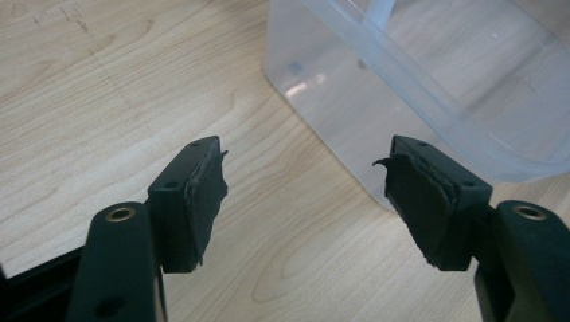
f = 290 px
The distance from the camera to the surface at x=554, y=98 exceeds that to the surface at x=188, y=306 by 11 centimetres.
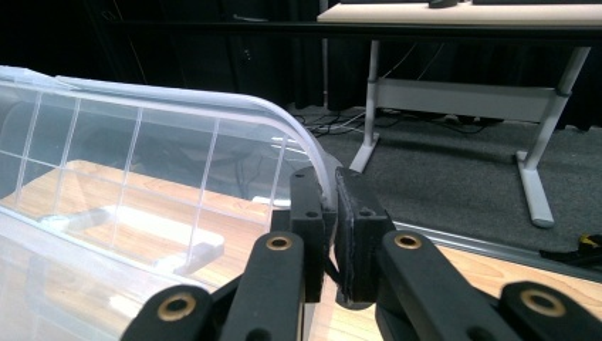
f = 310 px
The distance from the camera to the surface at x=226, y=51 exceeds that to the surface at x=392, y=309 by 124 centimetres.
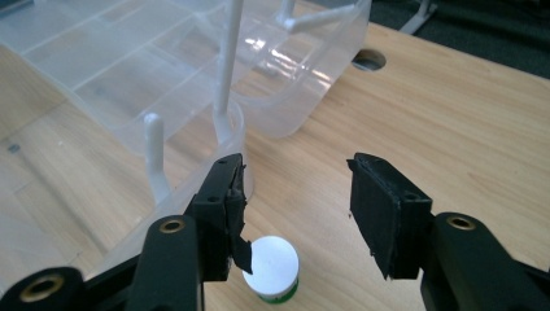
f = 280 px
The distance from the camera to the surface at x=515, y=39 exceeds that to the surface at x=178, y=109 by 120 centimetres.
